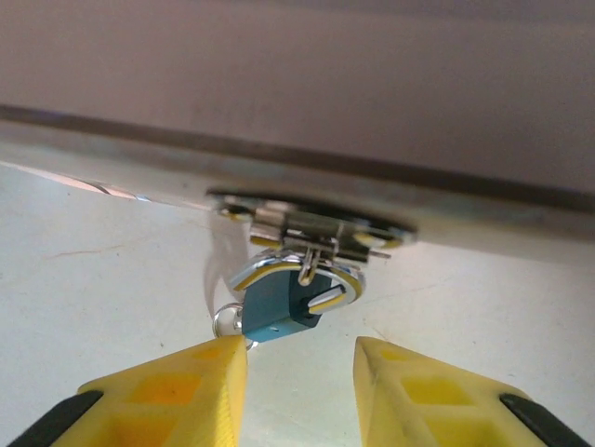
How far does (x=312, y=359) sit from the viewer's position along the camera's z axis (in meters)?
0.11

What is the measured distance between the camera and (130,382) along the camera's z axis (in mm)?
68

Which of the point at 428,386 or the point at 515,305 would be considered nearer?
the point at 428,386

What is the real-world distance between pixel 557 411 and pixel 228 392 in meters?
0.09

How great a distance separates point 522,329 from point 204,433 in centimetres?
9.0

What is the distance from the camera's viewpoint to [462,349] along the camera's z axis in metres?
0.10

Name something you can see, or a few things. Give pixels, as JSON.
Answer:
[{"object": "small silvery ring", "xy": [226, 321]}, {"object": "hasp", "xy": [311, 223]}, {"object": "padlock", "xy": [277, 312]}]

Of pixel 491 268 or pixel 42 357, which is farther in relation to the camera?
pixel 42 357

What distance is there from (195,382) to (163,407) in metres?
0.01

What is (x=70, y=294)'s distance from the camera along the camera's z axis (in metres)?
0.13

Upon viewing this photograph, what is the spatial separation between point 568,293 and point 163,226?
0.409 ft

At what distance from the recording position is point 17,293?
0.425ft

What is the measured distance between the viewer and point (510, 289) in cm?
10.4

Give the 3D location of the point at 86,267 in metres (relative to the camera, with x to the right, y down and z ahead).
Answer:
(-0.072, 0.015, 0.126)

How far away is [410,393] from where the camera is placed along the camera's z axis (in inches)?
2.70

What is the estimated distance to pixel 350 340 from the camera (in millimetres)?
110

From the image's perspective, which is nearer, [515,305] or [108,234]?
[515,305]

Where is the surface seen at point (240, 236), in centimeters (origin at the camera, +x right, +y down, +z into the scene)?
(-1.8, 0.4, 11.8)
